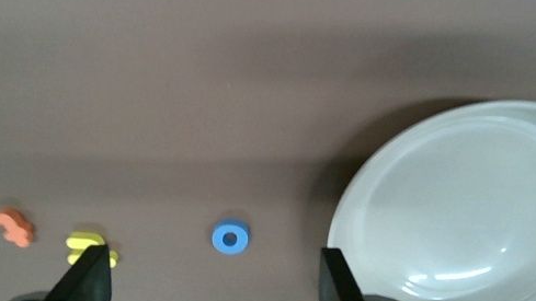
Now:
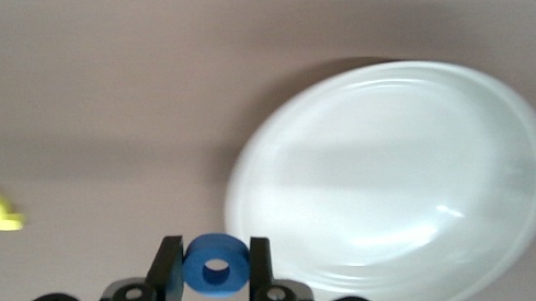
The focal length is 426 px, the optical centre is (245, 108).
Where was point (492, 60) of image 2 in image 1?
out of view
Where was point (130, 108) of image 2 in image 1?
[231, 149]
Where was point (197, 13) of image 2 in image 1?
[300, 60]
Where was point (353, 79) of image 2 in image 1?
[450, 119]
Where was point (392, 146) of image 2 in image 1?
[481, 182]
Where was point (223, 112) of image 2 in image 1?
[318, 151]
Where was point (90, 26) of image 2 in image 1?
[199, 73]
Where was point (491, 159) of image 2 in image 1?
out of view
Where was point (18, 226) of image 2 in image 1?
[114, 263]
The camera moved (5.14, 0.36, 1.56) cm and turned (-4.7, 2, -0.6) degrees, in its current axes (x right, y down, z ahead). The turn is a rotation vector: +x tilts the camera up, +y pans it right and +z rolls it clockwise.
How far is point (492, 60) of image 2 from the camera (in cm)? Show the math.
In image 1: out of view, so can't triangulate
Depth by eye ≈ 25.4 cm
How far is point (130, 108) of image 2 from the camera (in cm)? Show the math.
In image 1: (231, 149)
Lens distortion: small
Without the rotation = (231, 149) rotated by (4.7, -2, 0.6) degrees = (216, 114)
Disparity in x = 216 − 130 = 86 px
Pixels from centre = 216 − 245 = -29 px
Depth = (focal length × move right − pixels from centre × move ahead) / disparity = (426 × 5.14 − (-29) × 1.56) / 86 = (2189.64 − (-45.24)) / 86 = 2234.88 / 86 = 26.0 cm
